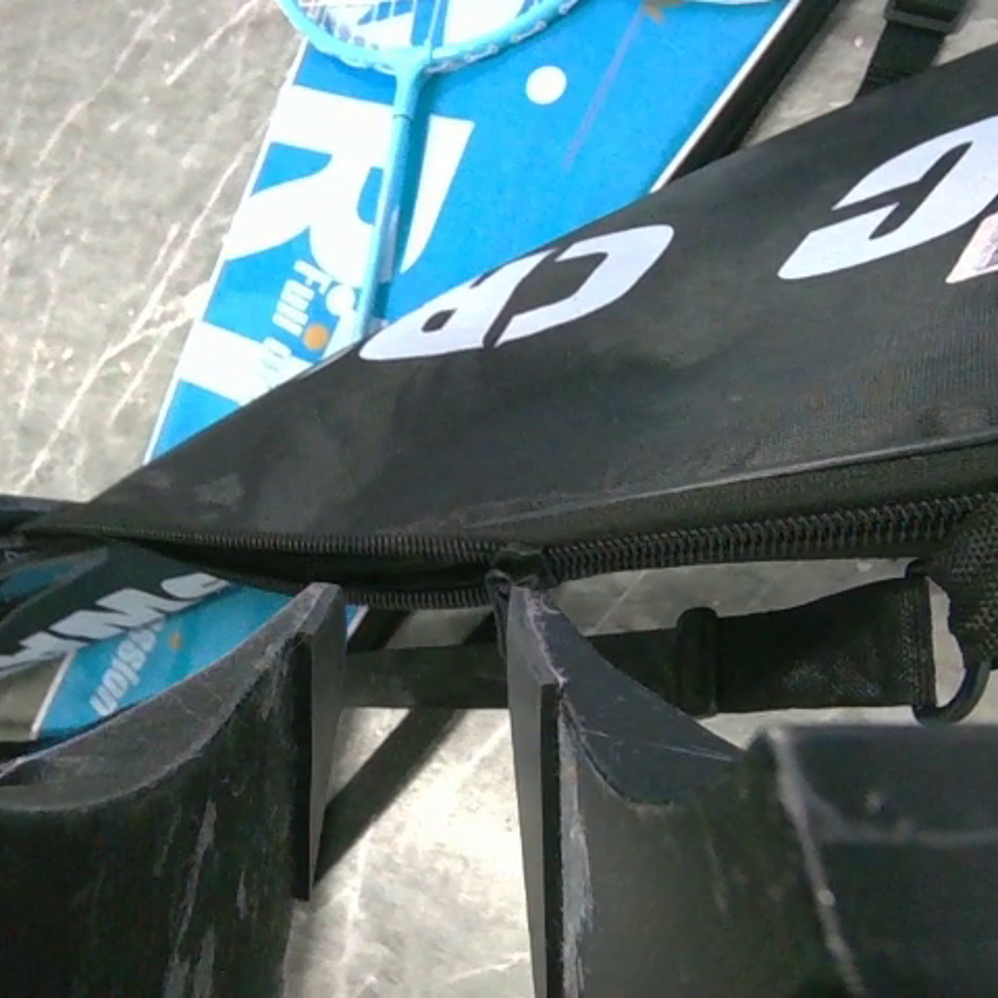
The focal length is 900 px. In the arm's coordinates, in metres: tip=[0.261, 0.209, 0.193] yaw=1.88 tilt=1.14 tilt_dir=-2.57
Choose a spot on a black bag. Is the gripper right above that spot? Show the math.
Black bag: at (938, 342)
Spot straight below the gripper: (708, 644)
Error right in the image ~ 0.078 m
Error up in the image ~ 0.041 m
Image right, in the arm's axes = (cos(yaw), sin(yaw)) = (cos(1.88), sin(1.88)) = (-0.304, 0.953)
Image up, in the arm's axes = (-sin(yaw), cos(yaw)) = (-0.953, -0.304)
Move = error right * image right + error up * image up = 0.078 * (-0.304, 0.953) + 0.041 * (-0.953, -0.304) = (-0.063, 0.062) m
Goal = tip + move = (0.261, 0.209) + (-0.063, 0.062) = (0.198, 0.271) m
Distance to move = sqrt((-0.063)**2 + 0.062**2) = 0.088 m
Lined up (within 0.02 m)? 0.088 >= 0.02, so no
